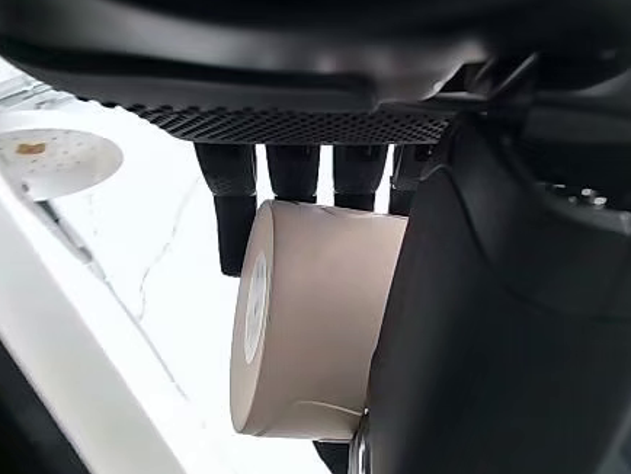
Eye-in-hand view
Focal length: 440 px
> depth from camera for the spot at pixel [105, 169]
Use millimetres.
580 mm
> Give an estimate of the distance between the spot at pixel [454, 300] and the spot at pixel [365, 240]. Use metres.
0.071 m
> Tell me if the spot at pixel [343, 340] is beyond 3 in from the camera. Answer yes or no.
yes
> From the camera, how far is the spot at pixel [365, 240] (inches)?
5.2 in
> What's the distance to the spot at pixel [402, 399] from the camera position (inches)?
3.0 in
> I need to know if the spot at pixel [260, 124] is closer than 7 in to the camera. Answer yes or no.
yes
